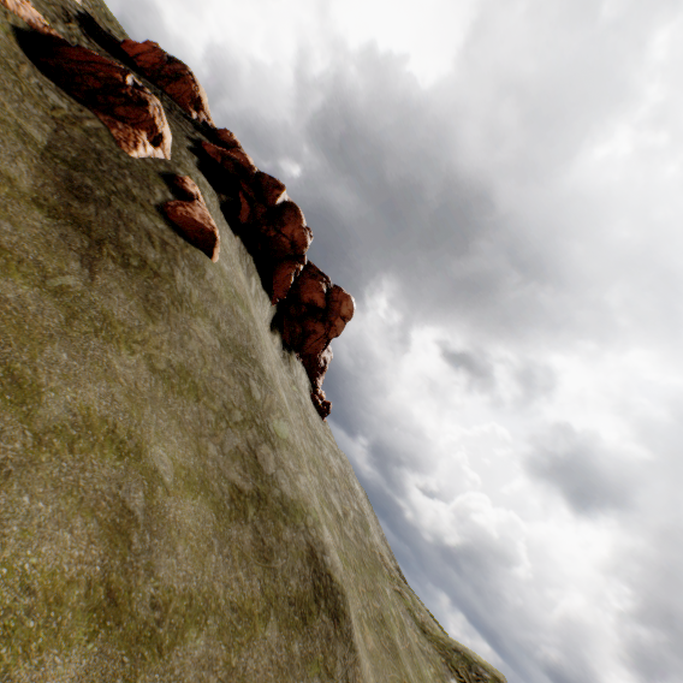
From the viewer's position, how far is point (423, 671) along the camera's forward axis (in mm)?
27435

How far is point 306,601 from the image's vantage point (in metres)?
13.6

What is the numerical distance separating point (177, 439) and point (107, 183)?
9674 mm

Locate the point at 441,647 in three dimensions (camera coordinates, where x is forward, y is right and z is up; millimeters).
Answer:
(37859, 9764, -29893)

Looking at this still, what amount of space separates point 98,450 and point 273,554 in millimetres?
7538

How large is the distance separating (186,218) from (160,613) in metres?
14.2

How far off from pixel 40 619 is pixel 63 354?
196 inches

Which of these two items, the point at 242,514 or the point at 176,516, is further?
the point at 242,514

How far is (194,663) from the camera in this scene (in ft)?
28.0

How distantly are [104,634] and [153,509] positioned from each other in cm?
259

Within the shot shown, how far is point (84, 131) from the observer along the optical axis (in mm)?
15038

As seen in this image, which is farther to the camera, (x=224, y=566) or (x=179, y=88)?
(x=179, y=88)

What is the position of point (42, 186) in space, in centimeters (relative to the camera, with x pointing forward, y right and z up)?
(1120, -861, 446)

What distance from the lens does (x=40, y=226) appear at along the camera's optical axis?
10.2 meters

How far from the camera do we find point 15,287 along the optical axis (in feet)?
27.1

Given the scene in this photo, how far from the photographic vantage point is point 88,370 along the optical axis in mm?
9079

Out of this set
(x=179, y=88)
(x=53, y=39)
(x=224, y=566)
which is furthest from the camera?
(x=179, y=88)

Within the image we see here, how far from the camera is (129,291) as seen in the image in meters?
12.0

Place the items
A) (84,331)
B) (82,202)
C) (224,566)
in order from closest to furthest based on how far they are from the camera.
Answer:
(84,331) → (224,566) → (82,202)

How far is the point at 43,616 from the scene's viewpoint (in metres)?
6.06

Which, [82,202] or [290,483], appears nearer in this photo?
[82,202]

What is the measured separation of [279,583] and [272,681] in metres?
2.65

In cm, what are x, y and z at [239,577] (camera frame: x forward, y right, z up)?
(1140, -298, -688)
